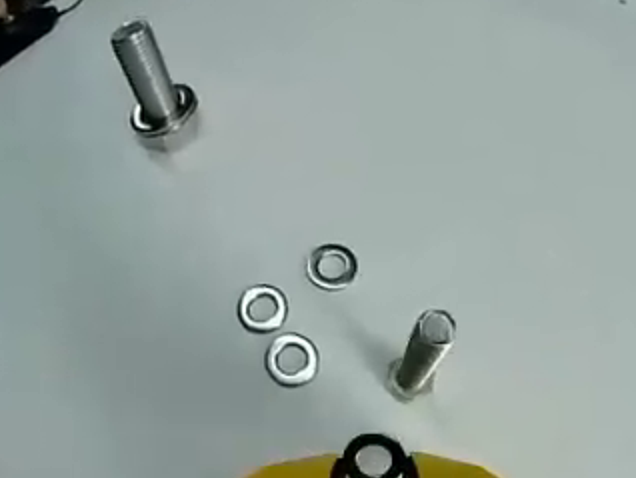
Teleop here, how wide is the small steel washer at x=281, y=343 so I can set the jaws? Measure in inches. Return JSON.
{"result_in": 0.7}
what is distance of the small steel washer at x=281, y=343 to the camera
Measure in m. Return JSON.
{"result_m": 0.147}
